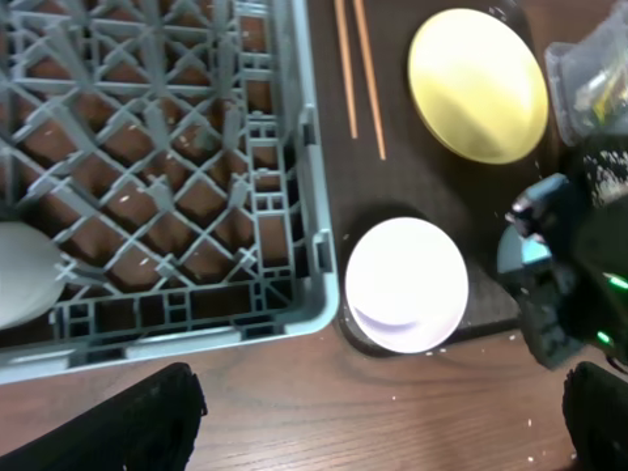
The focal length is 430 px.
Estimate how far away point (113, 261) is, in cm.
32.6
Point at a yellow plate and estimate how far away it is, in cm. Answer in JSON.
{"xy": [476, 85], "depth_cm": 49.4}
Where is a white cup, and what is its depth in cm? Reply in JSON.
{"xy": [9, 285], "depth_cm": 24.0}
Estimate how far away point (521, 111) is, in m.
0.509
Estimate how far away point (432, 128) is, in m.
0.458
